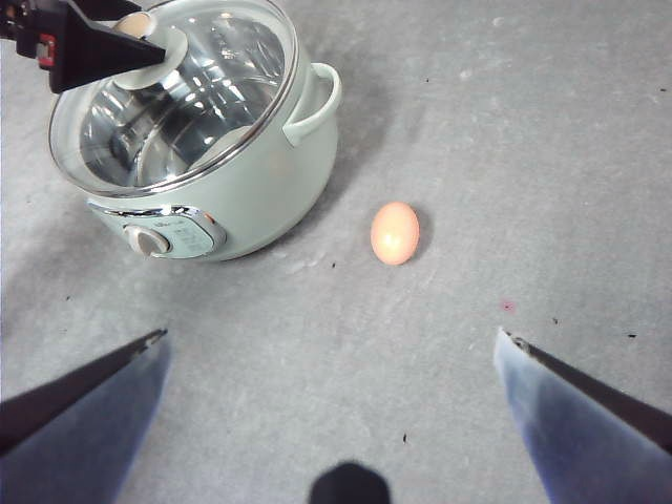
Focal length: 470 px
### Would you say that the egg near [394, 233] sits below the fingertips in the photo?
No

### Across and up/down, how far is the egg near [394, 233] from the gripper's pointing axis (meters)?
Right 0.043 meters / down 0.059 meters

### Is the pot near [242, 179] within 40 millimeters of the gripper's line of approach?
No

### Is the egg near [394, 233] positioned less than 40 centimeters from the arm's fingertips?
Yes

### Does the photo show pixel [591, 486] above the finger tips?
No

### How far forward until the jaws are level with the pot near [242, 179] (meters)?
0.255 meters

